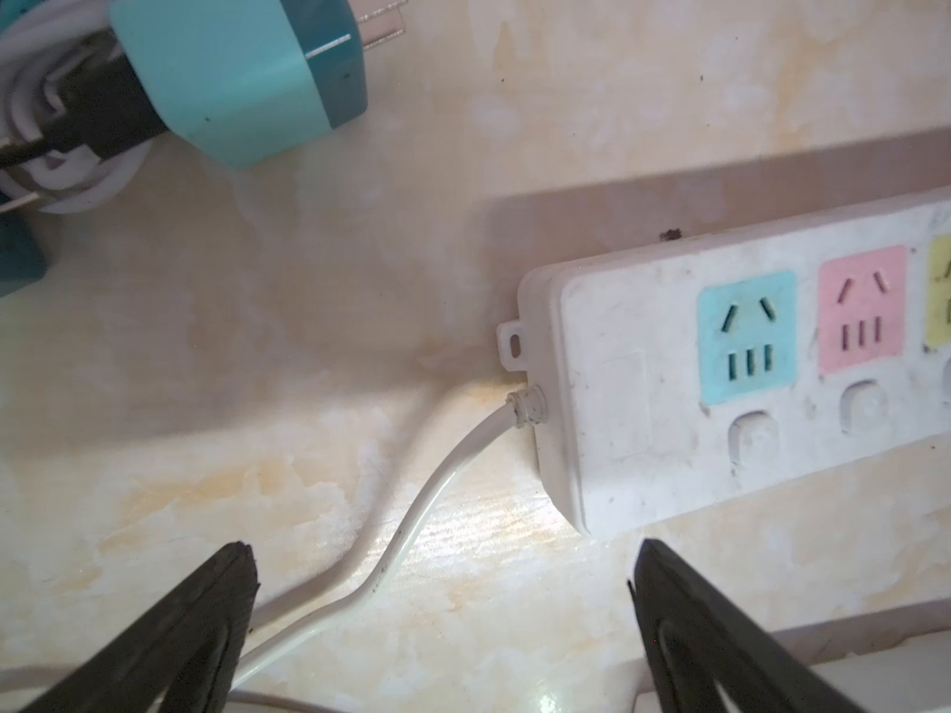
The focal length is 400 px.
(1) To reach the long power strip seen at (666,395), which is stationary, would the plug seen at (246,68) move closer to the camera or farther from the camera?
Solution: farther
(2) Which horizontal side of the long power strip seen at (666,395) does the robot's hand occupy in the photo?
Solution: left
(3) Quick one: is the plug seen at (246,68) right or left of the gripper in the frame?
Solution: left
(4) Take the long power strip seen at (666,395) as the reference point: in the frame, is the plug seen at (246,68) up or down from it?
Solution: up
